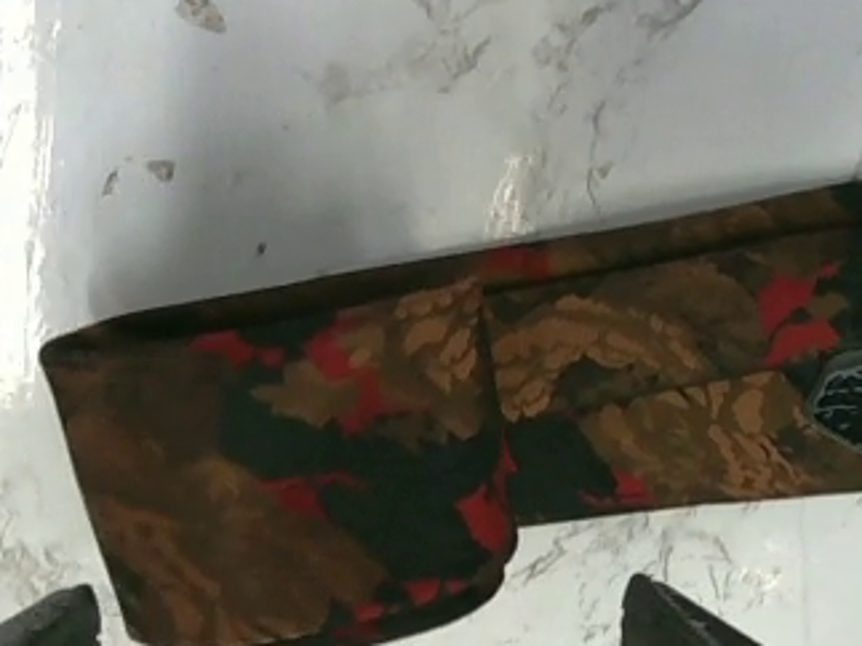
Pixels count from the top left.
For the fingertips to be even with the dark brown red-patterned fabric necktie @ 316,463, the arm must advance 5 cm.
